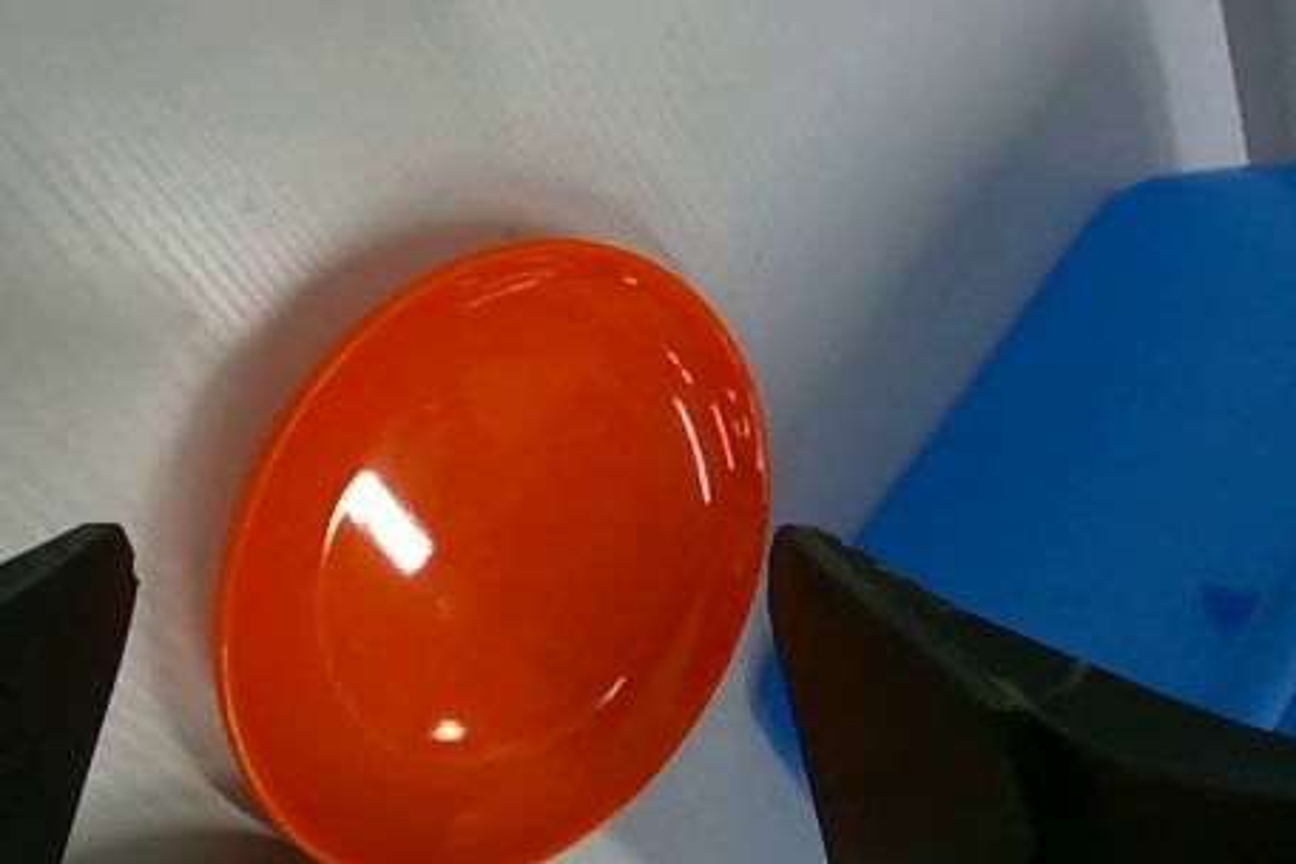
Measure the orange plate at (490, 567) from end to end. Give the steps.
Physical span ≈ 14.6 cm
Endpoints: (323, 859), (660, 269)
Apparent span = sqrt((660 - 323)^2 + (859 - 269)^2) = 679 px
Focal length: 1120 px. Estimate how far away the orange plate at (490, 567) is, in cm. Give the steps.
Distance = focal length * physical span / apparent span = 1120 * 14.6 / 679 = 24.1 cm
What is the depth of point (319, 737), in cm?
23.5
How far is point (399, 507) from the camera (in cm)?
23.9
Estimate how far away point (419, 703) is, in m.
0.254
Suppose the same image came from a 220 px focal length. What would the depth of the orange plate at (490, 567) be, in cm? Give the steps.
Distance = focal length * physical span / apparent span = 220 * 14.6 / 679 = 4.7 cm
